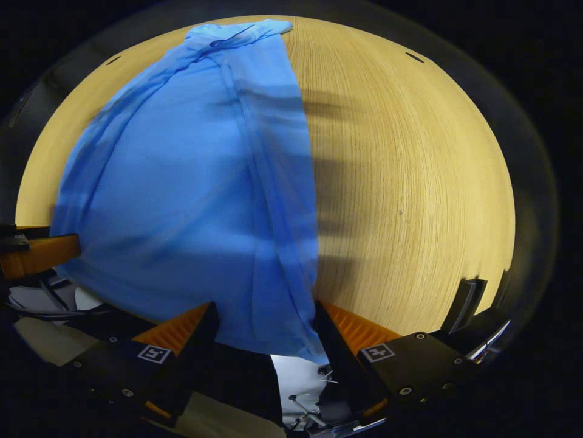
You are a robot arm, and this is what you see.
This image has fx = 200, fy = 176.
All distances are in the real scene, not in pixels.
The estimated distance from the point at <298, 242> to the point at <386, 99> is 21.1 cm.
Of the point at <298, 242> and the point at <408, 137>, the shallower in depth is the point at <298, 242>.
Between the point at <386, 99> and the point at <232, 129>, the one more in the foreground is the point at <232, 129>.
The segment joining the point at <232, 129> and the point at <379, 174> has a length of 13.0 cm.
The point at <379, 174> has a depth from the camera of 15.0 cm.
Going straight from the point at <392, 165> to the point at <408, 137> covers 5.3 cm.
